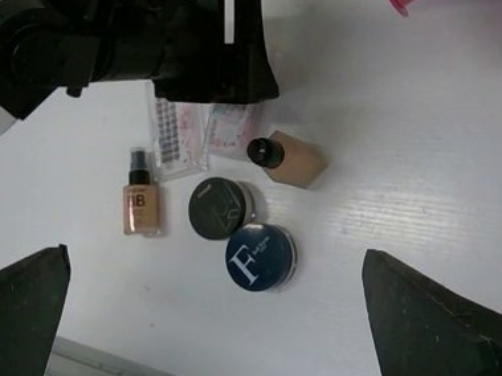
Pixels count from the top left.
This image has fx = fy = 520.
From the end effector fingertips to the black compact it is 35.1 cm.
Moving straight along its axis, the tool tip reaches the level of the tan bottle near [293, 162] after 21.7 cm.
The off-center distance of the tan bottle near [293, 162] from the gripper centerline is 5.4 cm right.
